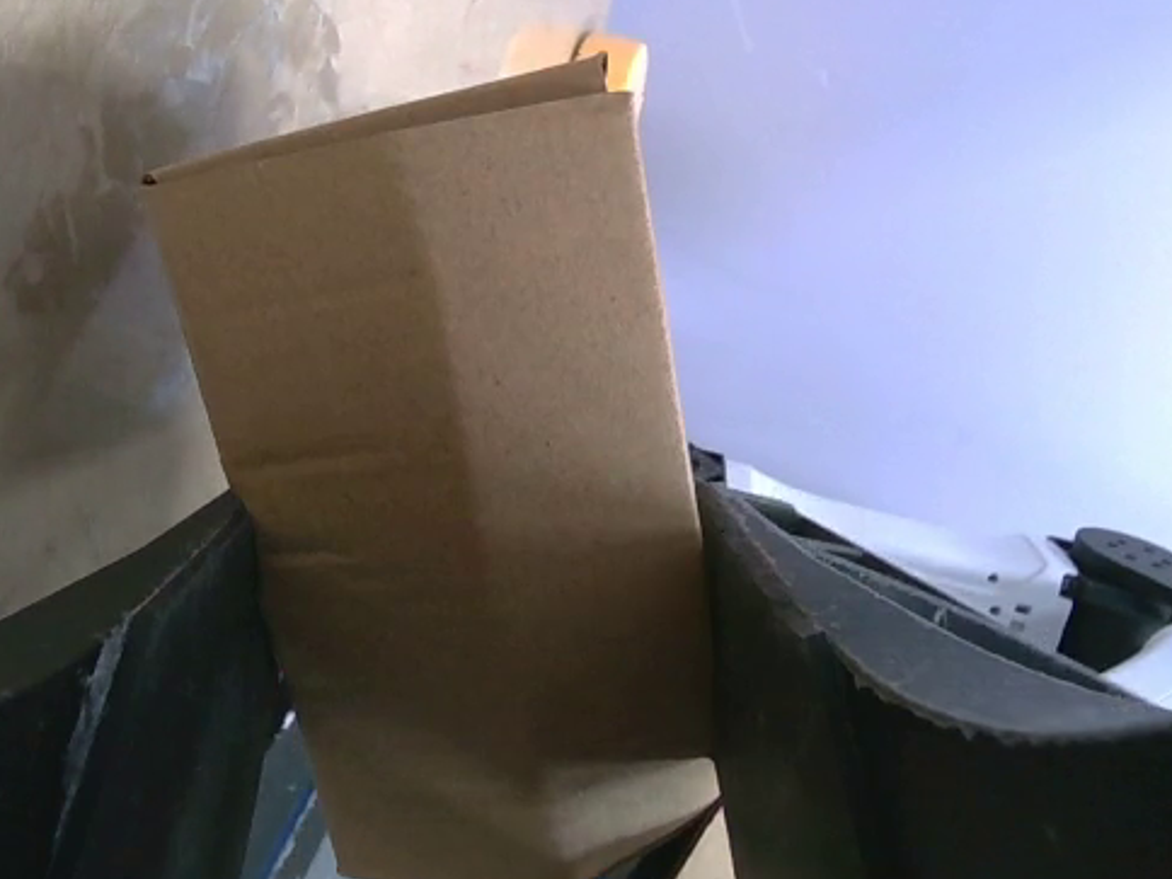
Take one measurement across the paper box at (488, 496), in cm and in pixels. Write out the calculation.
Actual span ≈ 5.7 cm
Edges: (262, 554), (685, 446)
Apparent span = √((685 - 262)² + (554 - 446)²) = 437 px
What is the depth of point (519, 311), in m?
0.108
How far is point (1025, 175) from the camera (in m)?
0.713
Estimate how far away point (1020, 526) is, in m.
0.846
